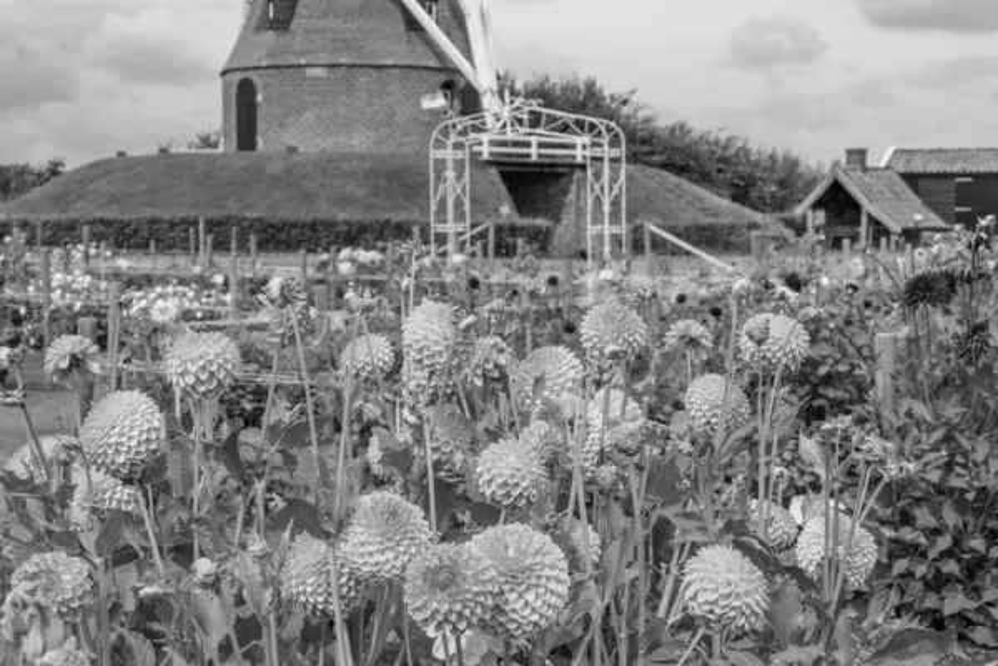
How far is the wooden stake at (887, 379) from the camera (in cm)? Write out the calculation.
Edges: (889, 332), (889, 414)
Actual size ≈ 34.0 cm
Apparent size = 414 - 332 = 82 px
Focal length ≈ 1610 px
Depth = focal length × actual size / apparent size = 1610 × 34.0 / 82 = 667.6 cm
